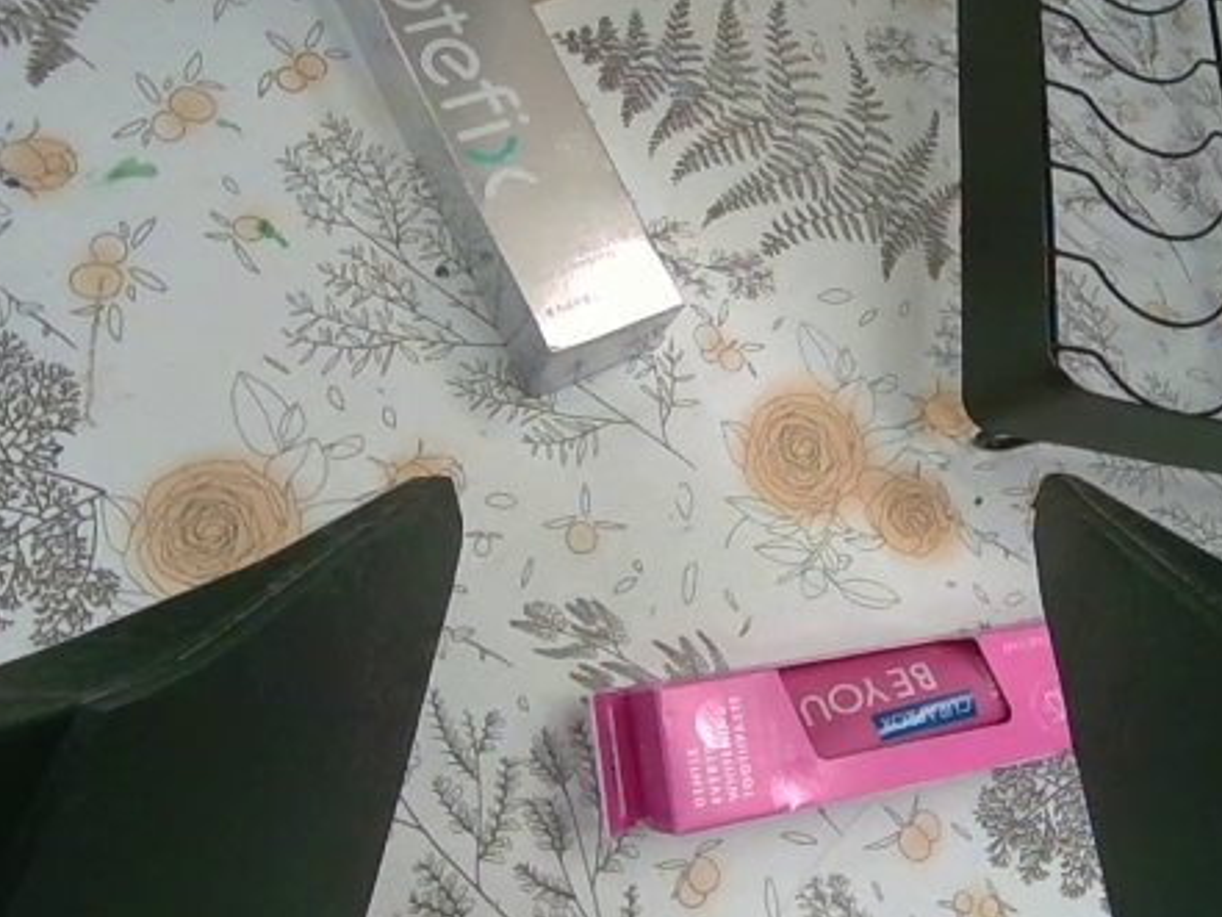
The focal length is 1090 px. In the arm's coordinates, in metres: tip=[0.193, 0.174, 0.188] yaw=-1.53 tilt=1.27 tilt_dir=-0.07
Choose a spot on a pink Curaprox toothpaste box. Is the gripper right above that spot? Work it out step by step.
Pink Curaprox toothpaste box: pixel (699, 752)
Going straight down, the gripper lands at: (550, 648)
Error right in the picture: about 0.035 m
Error up in the picture: about -0.028 m
Picture right, in the arm's axes = (cos(yaw), sin(yaw)) = (cos(-1.53), sin(-1.53)) = (0.041, -0.999)
Picture up, in the arm's axes = (-sin(yaw), cos(yaw)) = (0.999, 0.041)
Move = error right * picture right + error up * picture up = 0.035 * (0.041, -0.999) + (-0.028) * (0.999, 0.041) = (-0.027, -0.036) m
Goal = tip + move = (0.193, 0.174) + (-0.027, -0.036) = (0.166, 0.138) m
Length of the move = sqrt((-0.027)^2 + (-0.036)^2) = 0.045 m
Lined up (within 0.02 m)? 0.045 >= 0.02, so no
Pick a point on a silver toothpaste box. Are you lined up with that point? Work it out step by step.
Silver toothpaste box: pixel (494, 126)
Going straight down, the gripper lands at: (550, 648)
Error right in the picture: about -0.031 m
Error up in the picture: about 0.138 m
Picture right, in the arm's axes = (cos(yaw), sin(yaw)) = (cos(-1.53), sin(-1.53)) = (0.041, -0.999)
Picture up, in the arm's axes = (-sin(yaw), cos(yaw)) = (0.999, 0.041)
Move = error right * picture right + error up * picture up = -0.031 * (0.041, -0.999) + 0.138 * (0.999, 0.041) = (0.137, 0.037) m
Goal = tip + move = (0.193, 0.174) + (0.137, 0.037) = (0.330, 0.211) m
Length of the move = sqrt(0.137^2 + 0.037^2) = 0.142 m
Lined up (within 0.02 m)? 0.142 >= 0.02, so no
